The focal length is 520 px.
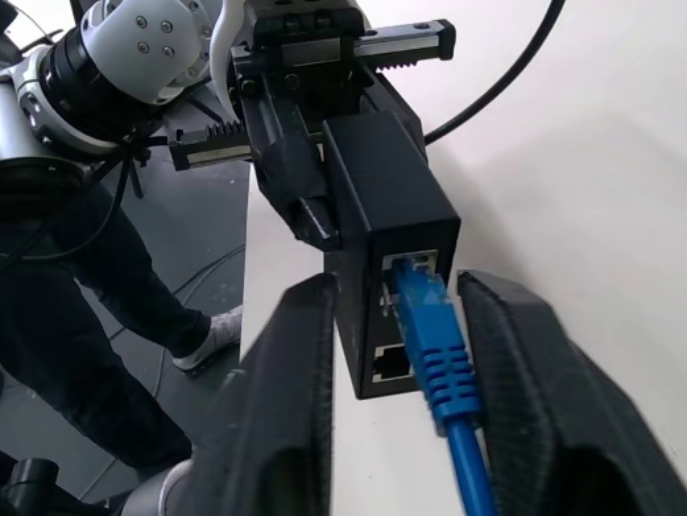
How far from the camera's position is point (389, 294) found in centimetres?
10.6

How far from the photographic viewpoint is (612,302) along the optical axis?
0.229 m

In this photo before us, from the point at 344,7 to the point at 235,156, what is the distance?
6.2cm

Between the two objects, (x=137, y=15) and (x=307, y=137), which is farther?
(x=137, y=15)

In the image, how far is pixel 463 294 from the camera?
0.096m

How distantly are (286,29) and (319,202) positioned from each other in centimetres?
6.6

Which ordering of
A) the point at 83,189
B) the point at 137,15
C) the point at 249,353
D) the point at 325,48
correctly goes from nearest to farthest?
the point at 249,353 < the point at 325,48 < the point at 137,15 < the point at 83,189

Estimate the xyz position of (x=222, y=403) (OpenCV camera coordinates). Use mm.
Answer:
(-15, 19, 67)

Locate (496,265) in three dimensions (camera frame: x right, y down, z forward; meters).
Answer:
(0.079, 0.004, 0.267)

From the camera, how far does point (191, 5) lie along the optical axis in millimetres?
227

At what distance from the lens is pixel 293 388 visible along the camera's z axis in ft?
0.221

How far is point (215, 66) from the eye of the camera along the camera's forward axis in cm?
18.4

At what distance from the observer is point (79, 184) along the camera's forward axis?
0.303 m

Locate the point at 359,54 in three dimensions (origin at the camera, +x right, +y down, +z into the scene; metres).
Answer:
(0.005, -0.065, 0.163)

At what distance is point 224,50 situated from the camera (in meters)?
0.177

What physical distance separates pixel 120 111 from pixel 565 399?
0.877 feet

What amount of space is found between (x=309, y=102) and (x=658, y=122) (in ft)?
0.742

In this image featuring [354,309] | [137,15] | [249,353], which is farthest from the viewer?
[137,15]

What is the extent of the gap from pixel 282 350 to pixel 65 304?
2.683ft

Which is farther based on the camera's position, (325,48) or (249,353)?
(325,48)

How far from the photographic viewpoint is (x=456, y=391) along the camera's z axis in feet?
0.259
